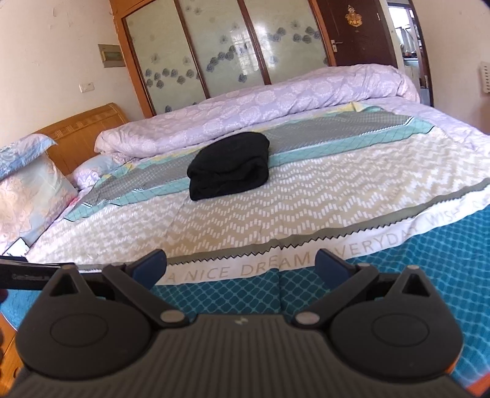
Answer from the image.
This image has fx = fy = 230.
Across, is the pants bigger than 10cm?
Yes.
